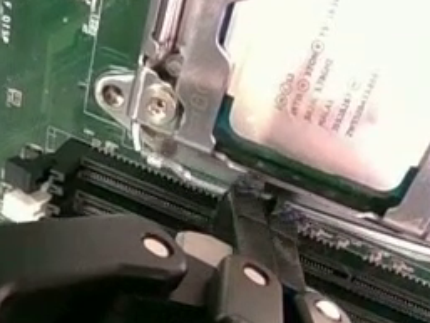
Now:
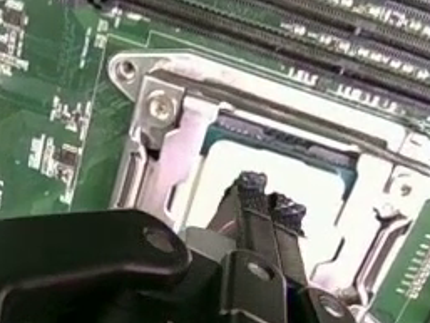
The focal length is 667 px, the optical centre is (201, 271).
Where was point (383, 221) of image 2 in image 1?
out of view
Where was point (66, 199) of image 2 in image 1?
[90, 30]
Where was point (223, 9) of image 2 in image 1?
out of view
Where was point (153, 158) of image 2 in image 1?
out of view
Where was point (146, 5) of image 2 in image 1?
out of view
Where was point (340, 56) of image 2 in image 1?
out of view
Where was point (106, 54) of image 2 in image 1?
out of view
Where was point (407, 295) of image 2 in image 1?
out of view
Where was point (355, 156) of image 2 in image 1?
out of view
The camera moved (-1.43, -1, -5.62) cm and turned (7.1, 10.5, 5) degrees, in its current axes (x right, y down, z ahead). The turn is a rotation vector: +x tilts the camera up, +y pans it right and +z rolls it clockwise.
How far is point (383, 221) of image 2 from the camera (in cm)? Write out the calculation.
In image 1: out of view, so can't triangulate
Depth by eye ≈ 18.8 cm
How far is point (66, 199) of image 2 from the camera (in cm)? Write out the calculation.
In image 1: (90, 30)
Lens distortion: small
Without the rotation = (90, 30) rotated by (-7.1, -10.5, -5) degrees = (-52, 126)
Disparity in x = -52 − 66 = -118 px
Pixels from centre = -52 − 201 = -253 px
Depth = (focal length × move right − pixels from centre × move ahead) ÷ disparity = (667 × (-1.43) − (-253) × (-5.62)) ÷ (-118) = (-953.81 − 1421.86) ÷ (-118) = -2375.67 ÷ (-118) = 20.1 cm
